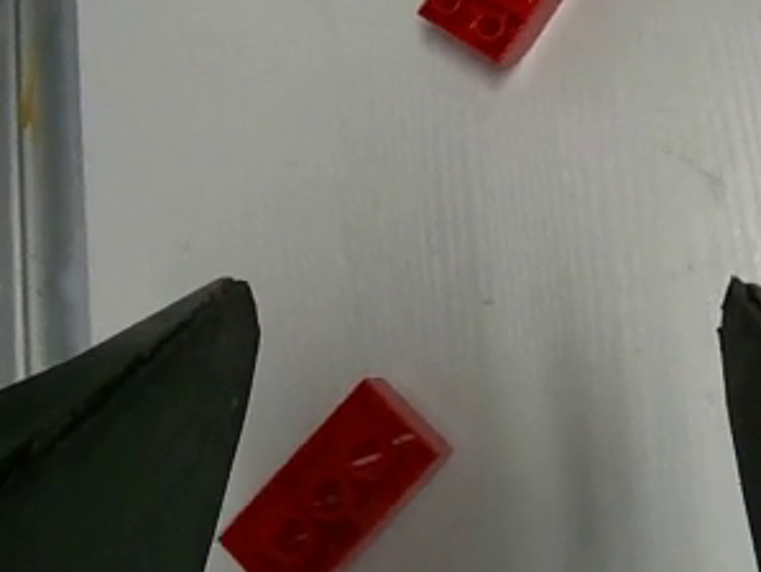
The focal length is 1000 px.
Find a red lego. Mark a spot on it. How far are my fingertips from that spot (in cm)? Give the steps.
Where the fingertips would meet: at (486, 305), depth ≈ 14.9 cm
Red lego: at (351, 478), depth ≈ 28.7 cm
Forward = object depth - fingertip depth = 28.7 - 14.9 = 13.8 cm
Right of the fingertips ≈ -4.5 cm
Down from the fingertips ≈ 6.5 cm
Straight-line distance = sqrt(forward^2 + right^2 + down^2) = sqrt(13.8^2 + (-4.5)^2 + 6.5^2) = 15.9 cm
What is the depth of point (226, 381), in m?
0.14
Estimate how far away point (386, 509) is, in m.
0.28
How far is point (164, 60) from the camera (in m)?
0.34
